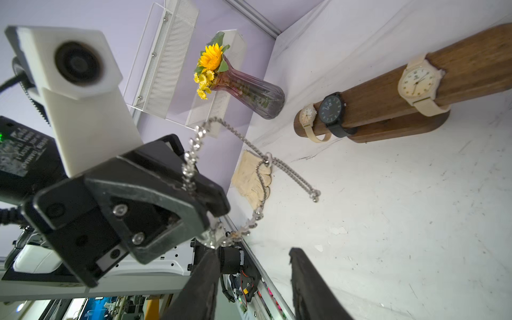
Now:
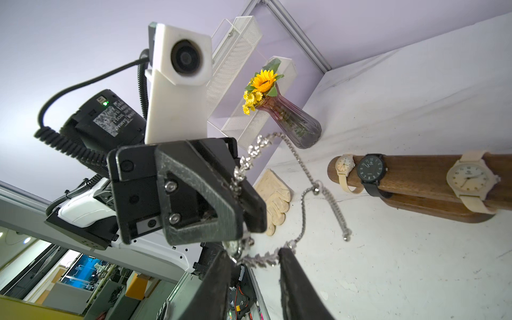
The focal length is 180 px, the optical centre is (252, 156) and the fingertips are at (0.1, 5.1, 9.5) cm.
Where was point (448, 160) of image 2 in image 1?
[397, 74]
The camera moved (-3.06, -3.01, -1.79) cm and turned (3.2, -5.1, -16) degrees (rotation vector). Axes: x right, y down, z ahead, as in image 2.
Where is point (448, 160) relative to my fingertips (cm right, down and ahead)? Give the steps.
Match in image 1: (397, 74)
Lens distortion: small, but non-square pixels can throw off triangulation
Depth by eye ≈ 20.8 cm
Right of the camera = (x − centre x) × depth ÷ focal length = (448 − 252) × 20.8 ÷ 180 = 22.6 cm
Down from the camera = (y − centre y) × depth ÷ focal length = (160 − 156) × 20.8 ÷ 180 = 0.5 cm
From the fingertips = (right, down, depth) − fingertips = (22.6, 0.5, 20.8) − (0.1, 5.1, 9.5) = (22.5, -4.6, 11.3) cm
Between the fingers? no
